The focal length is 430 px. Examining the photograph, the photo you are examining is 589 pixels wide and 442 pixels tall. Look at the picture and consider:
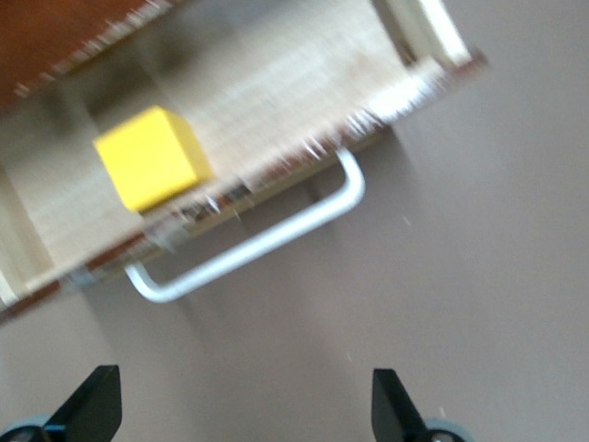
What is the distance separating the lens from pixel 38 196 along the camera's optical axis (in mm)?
317

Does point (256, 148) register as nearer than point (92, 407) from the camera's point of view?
No

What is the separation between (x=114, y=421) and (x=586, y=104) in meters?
0.45

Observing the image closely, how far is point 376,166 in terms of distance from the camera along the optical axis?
41.6 centimetres

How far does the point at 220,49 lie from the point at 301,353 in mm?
292

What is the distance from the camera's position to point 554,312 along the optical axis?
16.04 inches

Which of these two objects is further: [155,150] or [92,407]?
[155,150]

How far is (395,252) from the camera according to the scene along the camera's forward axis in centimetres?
41.8

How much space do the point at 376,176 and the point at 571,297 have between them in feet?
0.70

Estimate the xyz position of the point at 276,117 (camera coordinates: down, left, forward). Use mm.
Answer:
(-72, 12, 297)

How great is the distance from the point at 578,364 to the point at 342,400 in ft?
0.73

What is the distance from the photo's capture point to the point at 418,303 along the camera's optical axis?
0.42 meters

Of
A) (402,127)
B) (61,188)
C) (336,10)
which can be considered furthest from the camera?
(402,127)

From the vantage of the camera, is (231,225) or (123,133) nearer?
(123,133)

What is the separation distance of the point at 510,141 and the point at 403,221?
12.2cm

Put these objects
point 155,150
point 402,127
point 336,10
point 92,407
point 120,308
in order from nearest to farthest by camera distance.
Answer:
point 92,407 → point 155,150 → point 336,10 → point 402,127 → point 120,308

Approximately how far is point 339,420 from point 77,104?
0.37 meters

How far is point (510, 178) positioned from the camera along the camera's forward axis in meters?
0.41

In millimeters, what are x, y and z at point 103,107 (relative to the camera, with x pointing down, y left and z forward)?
(-83, 139, 307)

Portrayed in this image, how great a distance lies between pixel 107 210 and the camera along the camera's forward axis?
31.2 centimetres

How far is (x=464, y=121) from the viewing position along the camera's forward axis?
0.41 meters

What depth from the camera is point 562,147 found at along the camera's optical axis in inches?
15.76

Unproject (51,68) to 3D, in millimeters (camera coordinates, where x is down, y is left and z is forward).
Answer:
(-80, 128, 219)
